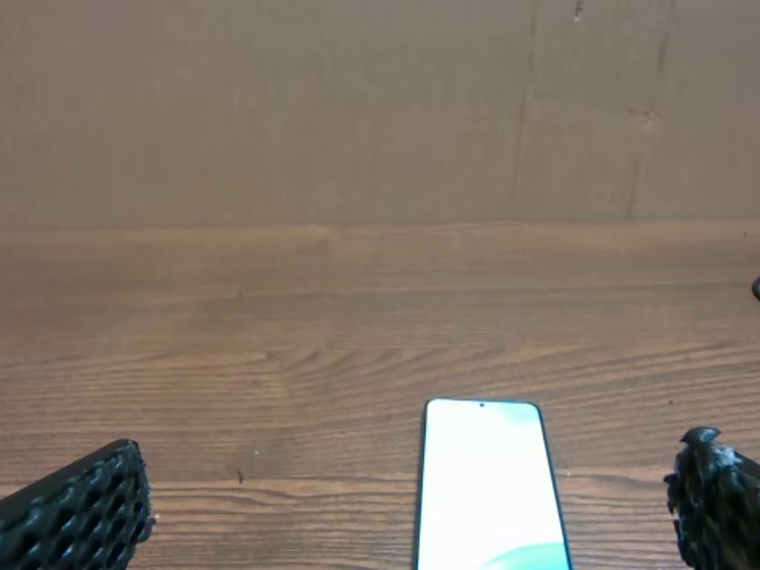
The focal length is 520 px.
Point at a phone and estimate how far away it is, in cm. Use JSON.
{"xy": [491, 513], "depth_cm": 26.9}
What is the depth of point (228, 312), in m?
0.451
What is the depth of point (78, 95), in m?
0.549
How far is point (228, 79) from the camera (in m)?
0.547
